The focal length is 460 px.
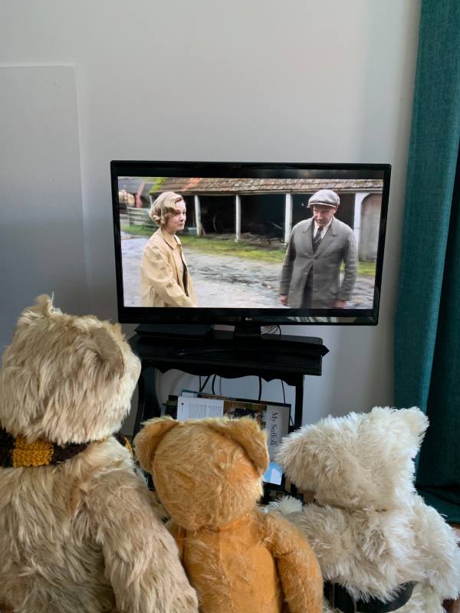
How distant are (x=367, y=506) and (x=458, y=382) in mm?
803

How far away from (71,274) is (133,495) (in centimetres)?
115

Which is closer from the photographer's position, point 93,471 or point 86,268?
point 93,471

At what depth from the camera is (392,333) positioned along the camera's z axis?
5.88 ft

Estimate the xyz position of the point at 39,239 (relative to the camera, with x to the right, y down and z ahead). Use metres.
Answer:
(-0.74, -0.26, 1.77)

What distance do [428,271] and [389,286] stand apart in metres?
0.20

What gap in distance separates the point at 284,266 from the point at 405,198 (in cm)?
57

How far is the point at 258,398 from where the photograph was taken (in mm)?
1879

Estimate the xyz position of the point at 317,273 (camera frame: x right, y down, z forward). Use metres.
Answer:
(0.28, -0.10, 1.46)

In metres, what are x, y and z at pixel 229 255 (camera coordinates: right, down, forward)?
(0.00, -0.16, 1.46)

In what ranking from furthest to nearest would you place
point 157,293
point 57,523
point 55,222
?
point 55,222
point 157,293
point 57,523

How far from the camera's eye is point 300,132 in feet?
5.46

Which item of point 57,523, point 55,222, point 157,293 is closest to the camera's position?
point 57,523

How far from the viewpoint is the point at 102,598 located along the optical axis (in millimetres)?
880

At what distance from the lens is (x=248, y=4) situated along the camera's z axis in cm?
158

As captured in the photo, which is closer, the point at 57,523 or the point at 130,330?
the point at 57,523

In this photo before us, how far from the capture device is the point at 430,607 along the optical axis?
1062mm

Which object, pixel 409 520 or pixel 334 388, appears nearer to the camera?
pixel 409 520

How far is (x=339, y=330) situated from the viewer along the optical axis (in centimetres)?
180

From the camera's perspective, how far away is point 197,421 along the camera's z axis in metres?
0.89

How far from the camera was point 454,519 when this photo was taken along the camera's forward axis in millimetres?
1611

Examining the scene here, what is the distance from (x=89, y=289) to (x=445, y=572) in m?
1.47

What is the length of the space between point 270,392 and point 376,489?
91 cm
